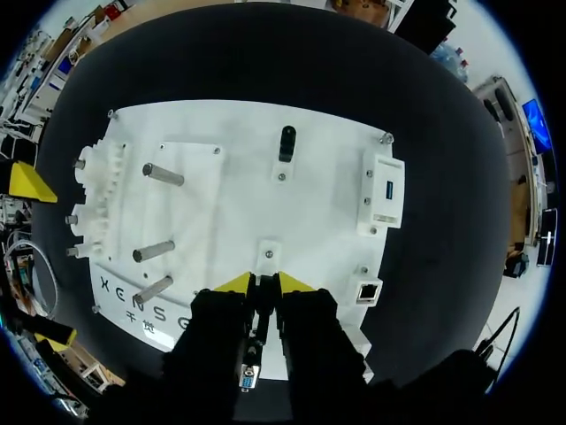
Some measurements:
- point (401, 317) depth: 13.5 centimetres
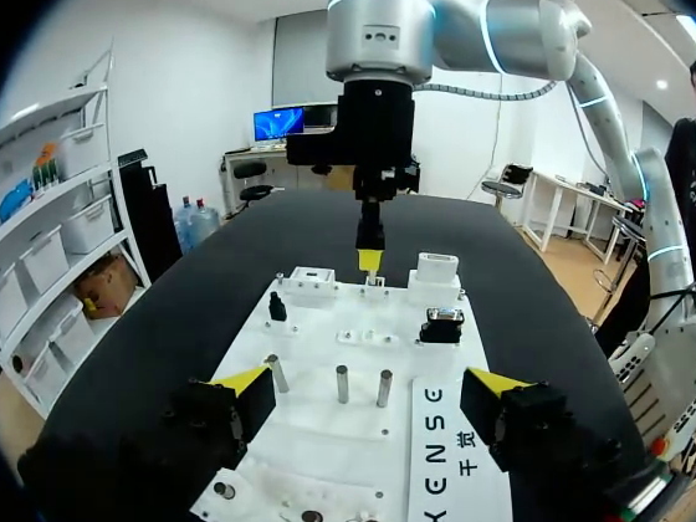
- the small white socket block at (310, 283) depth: 30.7 centimetres
